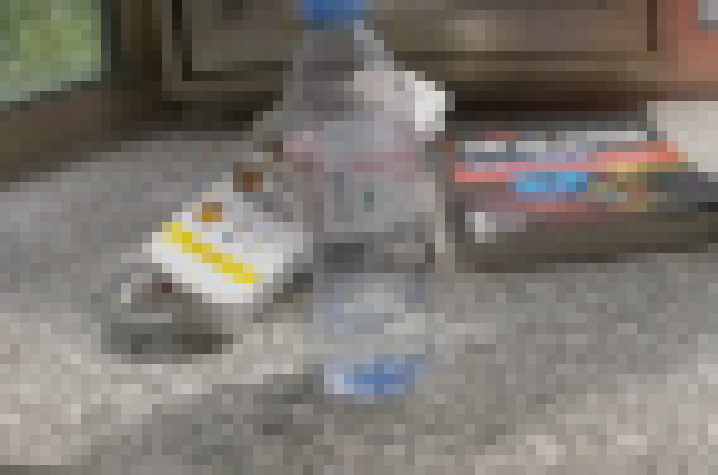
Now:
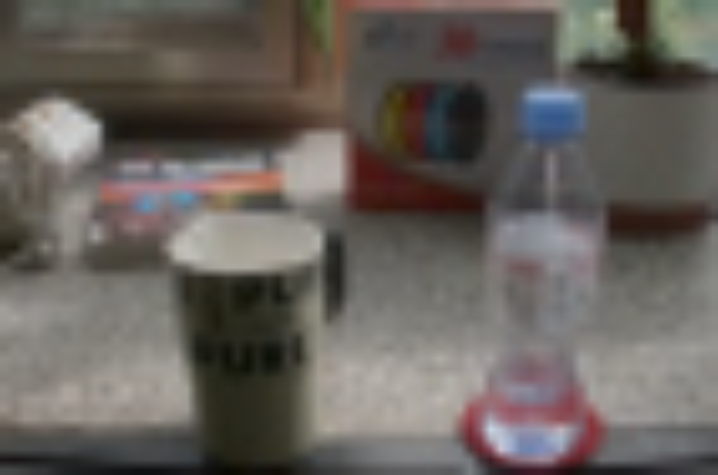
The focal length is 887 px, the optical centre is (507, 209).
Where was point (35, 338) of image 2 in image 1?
[448, 369]
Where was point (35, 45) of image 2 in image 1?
[303, 18]
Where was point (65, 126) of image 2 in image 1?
[413, 95]
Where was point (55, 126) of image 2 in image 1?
[392, 96]
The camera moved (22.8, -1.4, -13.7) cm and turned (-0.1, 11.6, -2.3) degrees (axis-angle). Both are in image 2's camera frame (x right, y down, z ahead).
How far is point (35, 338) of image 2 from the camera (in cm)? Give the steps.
Same point in image 1: (448, 369)
Lens distortion: too large to triangulate
Depth ≈ 60.3 cm
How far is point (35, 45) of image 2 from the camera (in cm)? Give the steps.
Same point in image 1: (303, 18)
Lens distortion: too large to triangulate
Depth ≈ 106.2 cm
